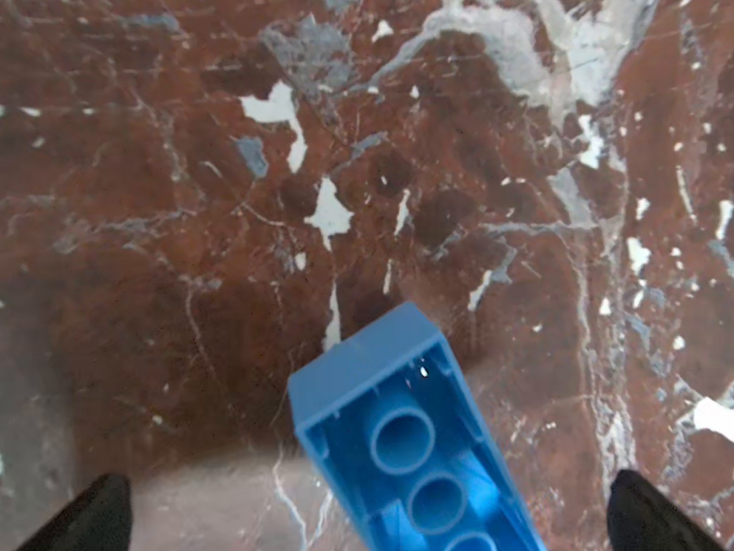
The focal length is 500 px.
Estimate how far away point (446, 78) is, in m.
0.11
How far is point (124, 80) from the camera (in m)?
0.10
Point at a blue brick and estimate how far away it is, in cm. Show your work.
Position in the image: (392, 431)
Edge pixels: (355, 526), (493, 441)
Apparent size = sqrt((493 - 355)^2 + (526 - 441)^2) = 162 px
Real size: about 3.2 cm
Distance = focal length * real size / apparent size = 500 * 3.2 / 162 = 9.9 cm
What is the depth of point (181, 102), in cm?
9.9
